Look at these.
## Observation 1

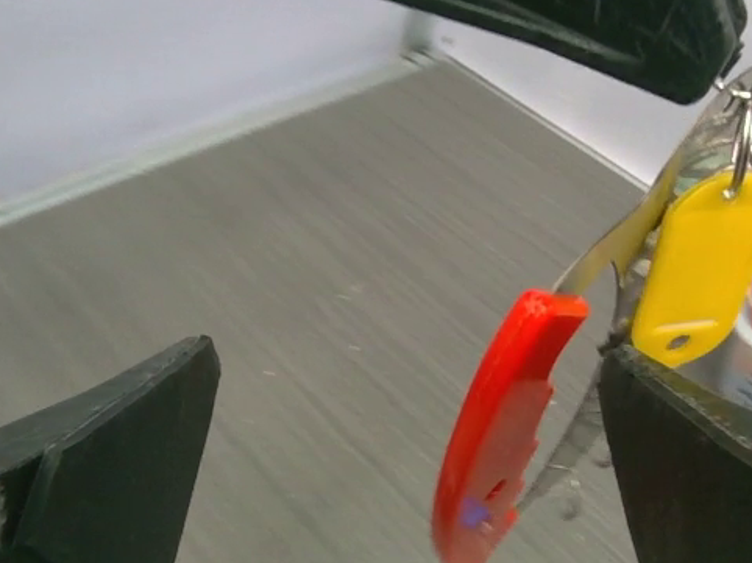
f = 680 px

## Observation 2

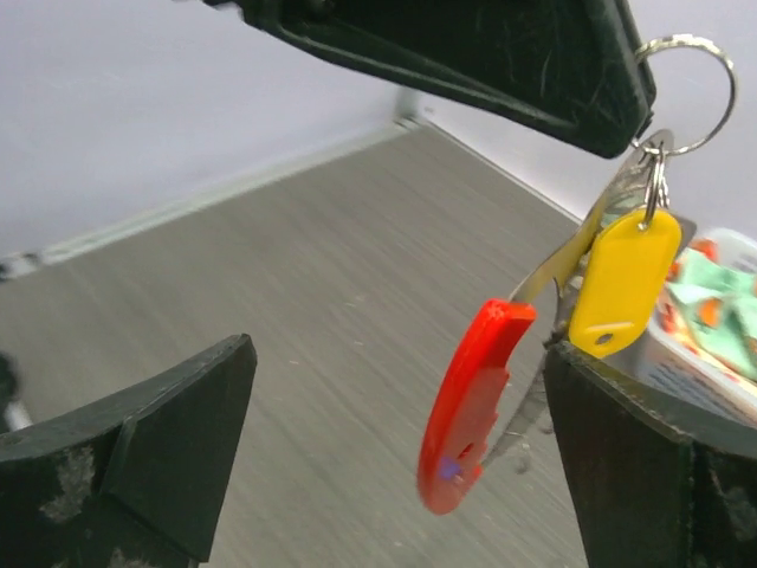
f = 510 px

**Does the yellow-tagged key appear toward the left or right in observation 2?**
Right.

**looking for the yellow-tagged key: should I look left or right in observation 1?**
Right.

